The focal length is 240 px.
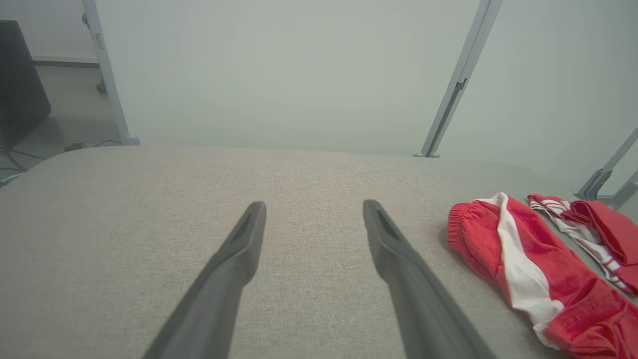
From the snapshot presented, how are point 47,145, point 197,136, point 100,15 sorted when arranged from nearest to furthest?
1. point 100,15
2. point 197,136
3. point 47,145

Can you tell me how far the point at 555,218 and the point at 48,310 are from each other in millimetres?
650

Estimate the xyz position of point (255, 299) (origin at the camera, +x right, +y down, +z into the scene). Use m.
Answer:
(-0.057, 0.099, 0.224)

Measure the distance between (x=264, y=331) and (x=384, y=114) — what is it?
2.445 feet

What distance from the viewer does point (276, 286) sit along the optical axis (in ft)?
0.776

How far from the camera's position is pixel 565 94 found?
83.9 cm

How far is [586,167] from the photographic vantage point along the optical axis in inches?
42.78

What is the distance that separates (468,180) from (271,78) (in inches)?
22.04

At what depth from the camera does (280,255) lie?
265 mm

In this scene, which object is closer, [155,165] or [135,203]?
[135,203]

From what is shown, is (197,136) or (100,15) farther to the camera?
(197,136)

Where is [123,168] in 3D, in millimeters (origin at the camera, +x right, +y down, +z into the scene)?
(-300, -37, 369)

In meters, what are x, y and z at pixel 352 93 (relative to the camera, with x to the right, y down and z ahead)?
(0.104, -0.298, 0.742)

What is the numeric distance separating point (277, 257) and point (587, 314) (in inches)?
11.57

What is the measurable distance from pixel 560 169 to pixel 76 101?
2844 mm

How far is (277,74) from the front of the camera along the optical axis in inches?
26.80

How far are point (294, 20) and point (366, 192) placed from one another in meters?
0.509

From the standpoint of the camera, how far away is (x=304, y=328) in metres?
0.211

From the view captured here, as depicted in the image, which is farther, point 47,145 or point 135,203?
point 47,145

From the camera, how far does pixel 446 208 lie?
1.224 feet

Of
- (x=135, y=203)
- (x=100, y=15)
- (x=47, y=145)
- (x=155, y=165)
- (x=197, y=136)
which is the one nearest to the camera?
(x=135, y=203)

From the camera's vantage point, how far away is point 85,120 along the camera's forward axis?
4.582ft

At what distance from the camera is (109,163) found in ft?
1.232
